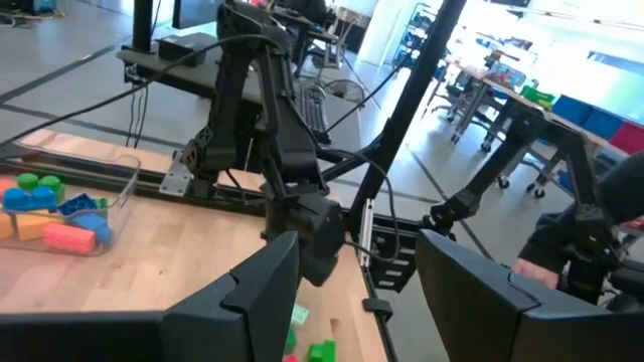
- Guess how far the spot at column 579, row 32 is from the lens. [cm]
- 455.1 cm
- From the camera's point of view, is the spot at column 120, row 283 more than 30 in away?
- Nope
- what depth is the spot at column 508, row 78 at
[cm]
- 412.4 cm
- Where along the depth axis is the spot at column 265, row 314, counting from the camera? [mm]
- 69 mm
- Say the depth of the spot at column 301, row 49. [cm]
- 335.9 cm
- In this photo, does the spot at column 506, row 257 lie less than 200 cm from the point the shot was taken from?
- Nope
